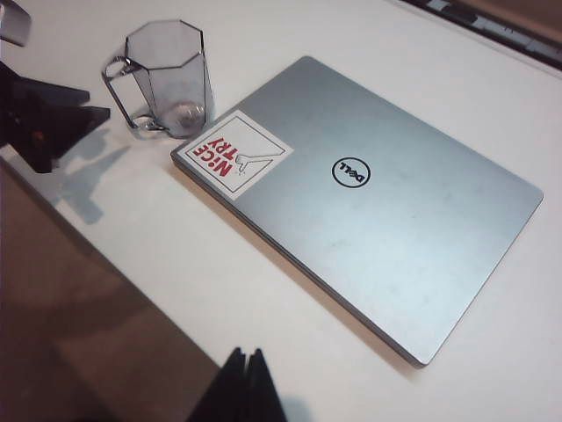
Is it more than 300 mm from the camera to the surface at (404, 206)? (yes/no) Yes
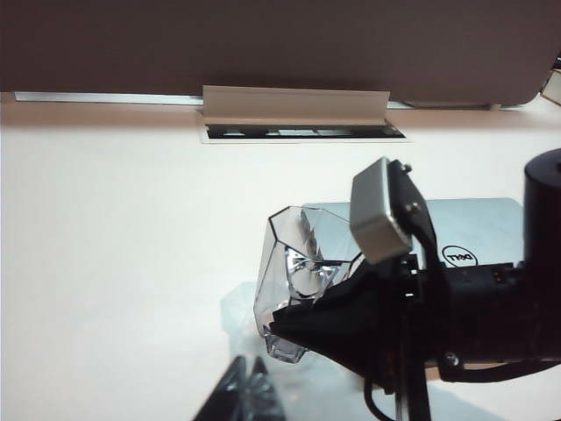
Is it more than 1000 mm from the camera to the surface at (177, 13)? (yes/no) No
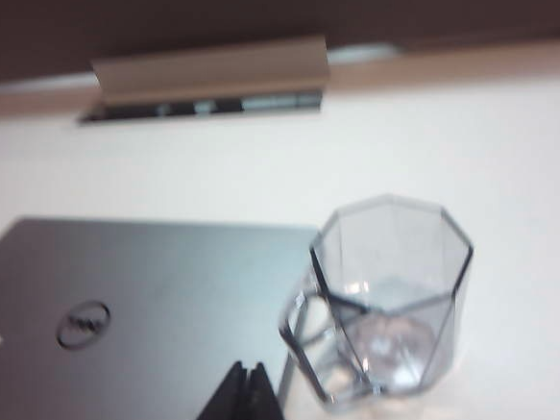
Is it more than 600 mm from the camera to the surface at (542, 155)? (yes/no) No
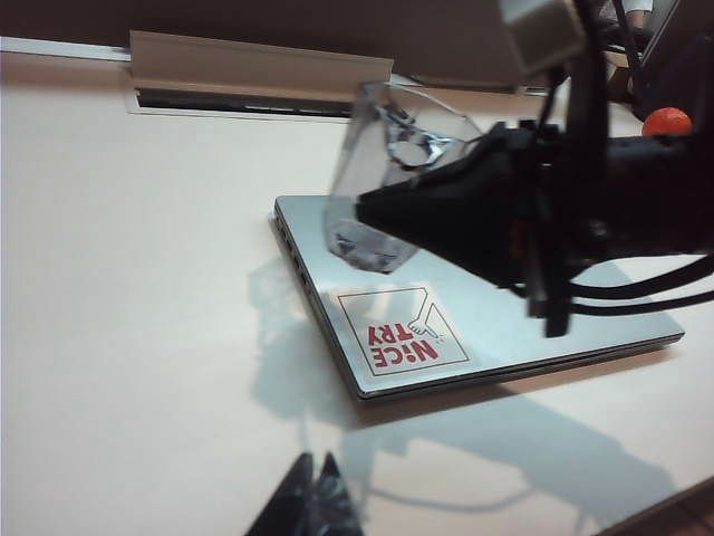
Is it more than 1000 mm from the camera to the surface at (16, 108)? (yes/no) No
